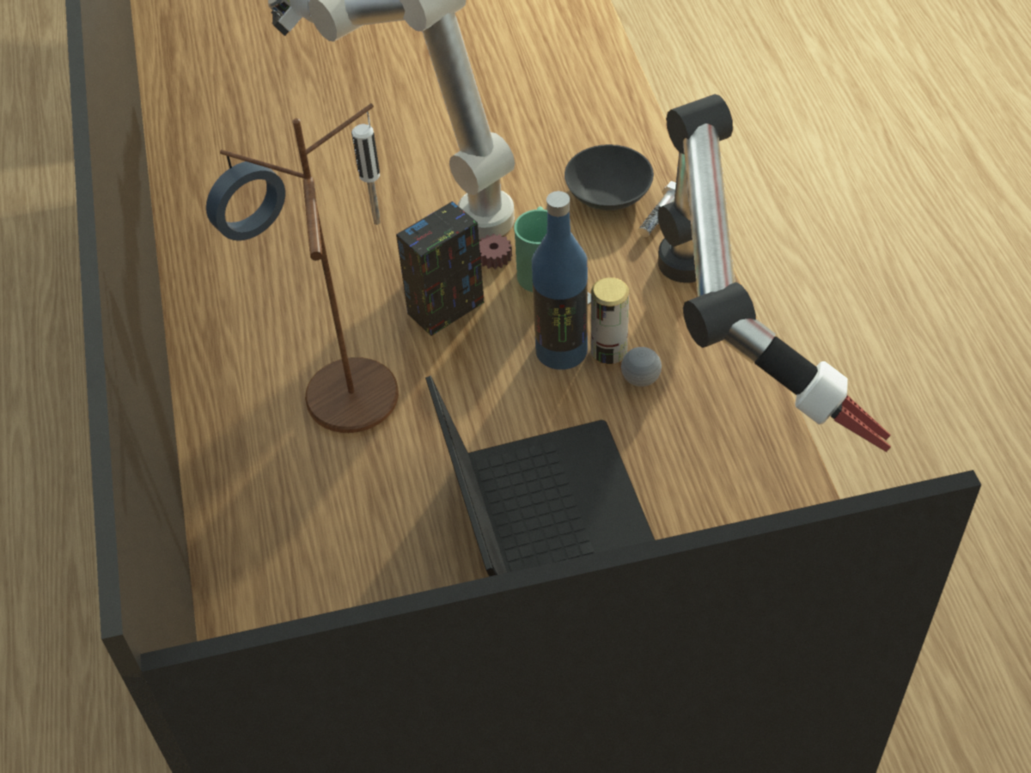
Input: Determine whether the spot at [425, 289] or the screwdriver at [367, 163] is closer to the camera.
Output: The screwdriver at [367, 163].
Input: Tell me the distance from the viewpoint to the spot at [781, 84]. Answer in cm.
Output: The depth is 361 cm.
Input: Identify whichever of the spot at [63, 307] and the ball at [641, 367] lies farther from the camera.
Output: The spot at [63, 307] is more distant.
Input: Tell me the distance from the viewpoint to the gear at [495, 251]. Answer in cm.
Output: The gear at [495, 251] sits about 220 cm away.
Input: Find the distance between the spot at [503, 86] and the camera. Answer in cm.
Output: The camera is 249 cm from the spot at [503, 86].
